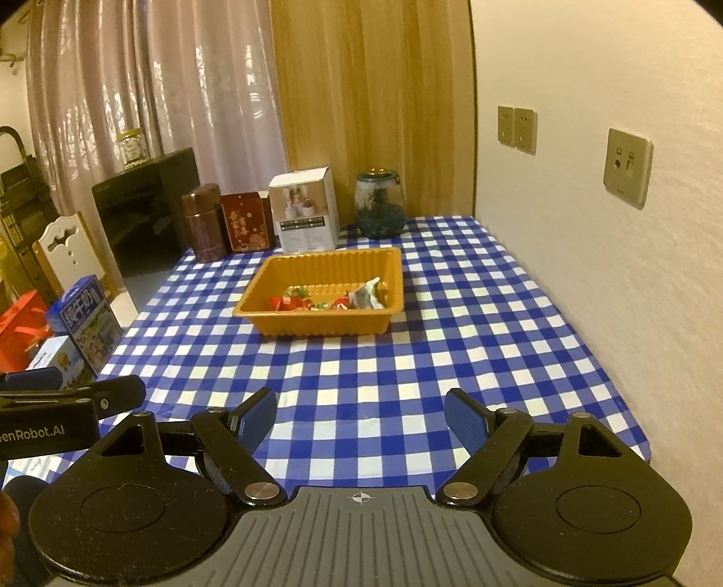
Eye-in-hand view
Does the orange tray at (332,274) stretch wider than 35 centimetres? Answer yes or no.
no
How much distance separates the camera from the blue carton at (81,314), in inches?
31.4 inches
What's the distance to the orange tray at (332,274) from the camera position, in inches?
26.4 inches
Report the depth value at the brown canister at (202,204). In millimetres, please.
753 millimetres
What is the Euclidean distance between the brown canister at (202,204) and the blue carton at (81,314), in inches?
22.1 inches
